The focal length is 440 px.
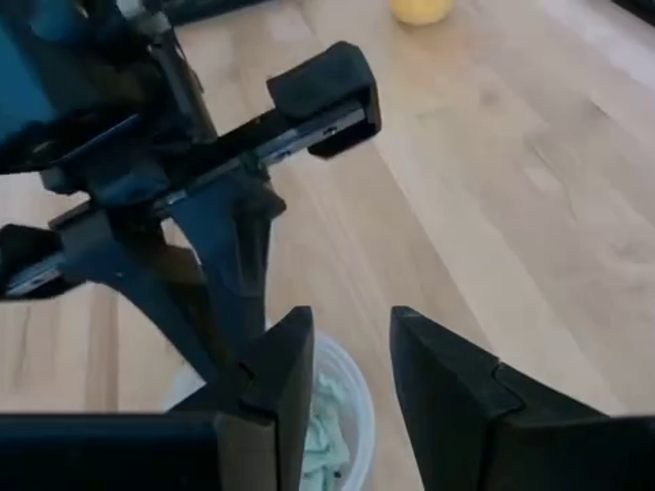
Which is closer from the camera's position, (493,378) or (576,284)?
(493,378)

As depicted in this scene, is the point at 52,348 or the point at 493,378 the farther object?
the point at 52,348

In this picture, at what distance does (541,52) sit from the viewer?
1.447ft

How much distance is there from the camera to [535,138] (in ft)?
1.222

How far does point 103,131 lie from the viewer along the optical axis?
0.441ft

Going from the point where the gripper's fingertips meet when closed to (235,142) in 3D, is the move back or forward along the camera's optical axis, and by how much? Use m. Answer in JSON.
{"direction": "forward", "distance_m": 0.045}

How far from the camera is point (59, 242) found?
0.598 ft

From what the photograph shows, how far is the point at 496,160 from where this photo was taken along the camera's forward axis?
36.4 cm

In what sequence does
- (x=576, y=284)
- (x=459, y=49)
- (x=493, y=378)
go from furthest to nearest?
(x=459, y=49)
(x=576, y=284)
(x=493, y=378)

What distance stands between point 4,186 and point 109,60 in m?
0.393

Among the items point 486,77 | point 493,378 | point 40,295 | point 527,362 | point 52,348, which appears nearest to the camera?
point 493,378

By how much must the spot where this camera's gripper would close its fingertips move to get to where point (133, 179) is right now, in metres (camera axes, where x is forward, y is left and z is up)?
(0.042, 0.074, 0.043)

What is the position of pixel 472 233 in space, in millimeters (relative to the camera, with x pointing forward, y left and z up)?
(326, -105, 8)

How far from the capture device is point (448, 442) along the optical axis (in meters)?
0.073

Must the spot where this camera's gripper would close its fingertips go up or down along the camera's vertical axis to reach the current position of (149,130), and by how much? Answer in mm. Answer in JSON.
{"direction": "up", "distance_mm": 59}

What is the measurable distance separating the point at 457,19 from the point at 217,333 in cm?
46.6

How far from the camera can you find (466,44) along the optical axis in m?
0.465

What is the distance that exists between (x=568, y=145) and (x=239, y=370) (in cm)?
37.3

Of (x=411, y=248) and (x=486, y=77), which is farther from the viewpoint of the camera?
(x=486, y=77)

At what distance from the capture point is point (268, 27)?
54.4 cm

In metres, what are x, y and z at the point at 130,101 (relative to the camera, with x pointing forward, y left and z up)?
(0.129, 0.059, 0.043)

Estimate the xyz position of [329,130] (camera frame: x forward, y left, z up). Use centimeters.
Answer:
(15.3, -0.1, 4.0)

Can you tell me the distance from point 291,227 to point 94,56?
0.235 metres

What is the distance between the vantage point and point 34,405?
0.295m

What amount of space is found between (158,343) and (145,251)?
161 millimetres

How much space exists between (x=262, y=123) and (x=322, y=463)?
17.5 cm

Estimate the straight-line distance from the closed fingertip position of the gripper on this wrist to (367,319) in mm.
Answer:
192
